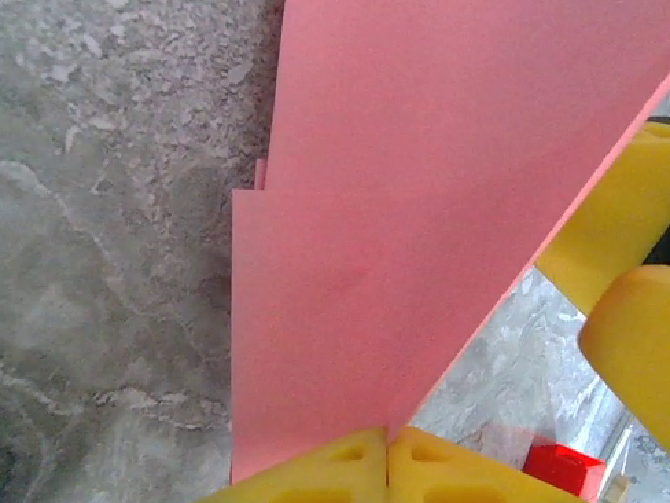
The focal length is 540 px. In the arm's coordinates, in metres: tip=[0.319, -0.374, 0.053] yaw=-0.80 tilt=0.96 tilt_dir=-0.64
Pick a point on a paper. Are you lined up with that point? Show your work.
Paper: pixel (468, 69)
Going straight down, the gripper lands at: (330, 433)
Error right in the picture ≈ 0.018 m
Error up in the picture ≈ 0.063 m
Picture right, in the arm's axes = (cos(yaw), sin(yaw)) = (cos(-0.80), sin(-0.80)) = (0.697, -0.717)
Picture up, in the arm's axes = (-sin(yaw), cos(yaw)) = (0.717, 0.697)
Move = error right · picture right + error up · picture up = 0.018 · (0.697, -0.717) + 0.063 · (0.717, 0.697) = (0.058, 0.031) m
Target = tip + move = (0.319, -0.374) + (0.058, 0.031) = (0.377, -0.343) m
Length of the move = √(0.058² + 0.031²) = 0.066 m
Lined up (within 0.02 m)? 0.066 ≥ 0.02, so no
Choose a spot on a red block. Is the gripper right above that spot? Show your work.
Red block: pixel (559, 466)
Going straight down, the gripper lands at: (330, 433)
Error right in the picture ≈ 0.189 m
Error up in the picture ≈ -0.137 m
Picture right, in the arm's axes = (cos(yaw), sin(yaw)) = (cos(-0.80), sin(-0.80)) = (0.697, -0.717)
Picture up, in the arm's axes = (-sin(yaw), cos(yaw)) = (0.717, 0.697)
Move = error right · picture right + error up · picture up = 0.189 · (0.697, -0.717) + (-0.137) · (0.717, 0.697) = (0.034, -0.231) m
Target = tip + move = (0.319, -0.374) + (0.034, -0.231) = (0.353, -0.605) m
Length of the move = √(0.034² + (-0.231)²) = 0.233 m
Lined up (within 0.02 m)? 0.233 ≥ 0.02, so no
